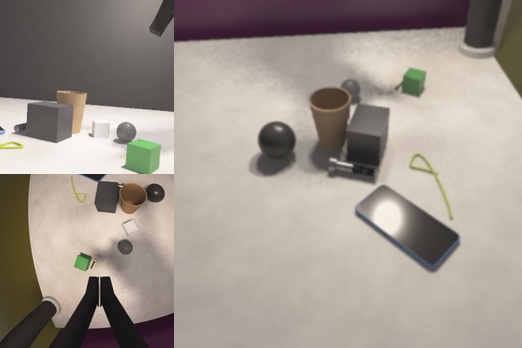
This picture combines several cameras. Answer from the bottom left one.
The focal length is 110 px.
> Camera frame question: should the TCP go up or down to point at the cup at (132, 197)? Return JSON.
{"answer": "up"}
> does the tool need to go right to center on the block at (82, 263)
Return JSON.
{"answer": false}
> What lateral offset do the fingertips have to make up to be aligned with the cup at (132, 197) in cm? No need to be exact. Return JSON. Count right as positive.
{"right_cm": 10}
